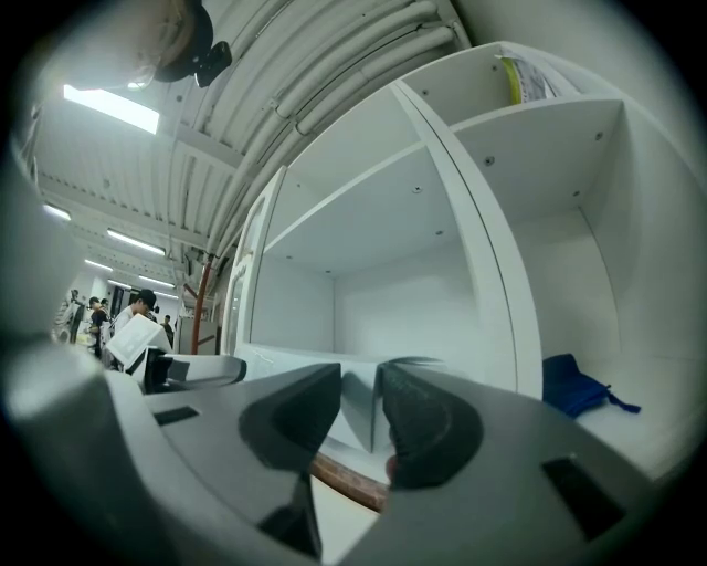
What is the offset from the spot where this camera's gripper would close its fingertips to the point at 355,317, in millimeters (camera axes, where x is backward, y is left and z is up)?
(-337, 0, -45)

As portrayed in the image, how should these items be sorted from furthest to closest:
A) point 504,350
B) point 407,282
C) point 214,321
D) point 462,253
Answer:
point 214,321
point 407,282
point 462,253
point 504,350

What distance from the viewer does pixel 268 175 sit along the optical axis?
1.060 metres

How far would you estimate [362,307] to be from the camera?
17.13 inches

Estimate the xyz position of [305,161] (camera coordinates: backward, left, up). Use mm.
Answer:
(-440, 162, 370)

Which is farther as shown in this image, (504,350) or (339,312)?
(339,312)

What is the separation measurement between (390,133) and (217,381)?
584 millimetres

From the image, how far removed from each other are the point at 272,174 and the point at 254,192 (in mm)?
275

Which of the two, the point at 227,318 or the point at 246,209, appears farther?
the point at 246,209

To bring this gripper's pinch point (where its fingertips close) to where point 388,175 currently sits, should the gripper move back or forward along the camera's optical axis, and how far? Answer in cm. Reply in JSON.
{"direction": "forward", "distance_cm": 7.7}

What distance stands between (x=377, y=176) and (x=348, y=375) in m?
0.213

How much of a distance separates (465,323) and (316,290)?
374mm

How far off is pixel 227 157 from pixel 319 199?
1.400 metres

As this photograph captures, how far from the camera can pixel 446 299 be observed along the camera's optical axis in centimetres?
31.0

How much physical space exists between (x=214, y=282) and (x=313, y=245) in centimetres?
428.8

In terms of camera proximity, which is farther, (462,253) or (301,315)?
(301,315)

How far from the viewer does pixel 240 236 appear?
5.884 ft

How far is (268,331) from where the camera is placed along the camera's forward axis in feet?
1.097

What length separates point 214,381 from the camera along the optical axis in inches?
4.30

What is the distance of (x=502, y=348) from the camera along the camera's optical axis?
0.246 ft

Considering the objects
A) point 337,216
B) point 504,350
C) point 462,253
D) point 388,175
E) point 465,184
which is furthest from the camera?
point 462,253

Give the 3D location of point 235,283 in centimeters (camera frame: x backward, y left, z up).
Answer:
(-46.9, 39.3, -0.7)

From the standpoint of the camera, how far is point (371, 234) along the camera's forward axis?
1.002 ft

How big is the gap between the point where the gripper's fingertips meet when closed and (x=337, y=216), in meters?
0.218

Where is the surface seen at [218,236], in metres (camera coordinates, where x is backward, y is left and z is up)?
(-1.729, 1.781, 0.581)

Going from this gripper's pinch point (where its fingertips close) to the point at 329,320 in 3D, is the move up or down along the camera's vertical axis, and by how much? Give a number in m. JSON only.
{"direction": "down", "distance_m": 0.061}

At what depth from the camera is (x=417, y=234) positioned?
11.94 inches
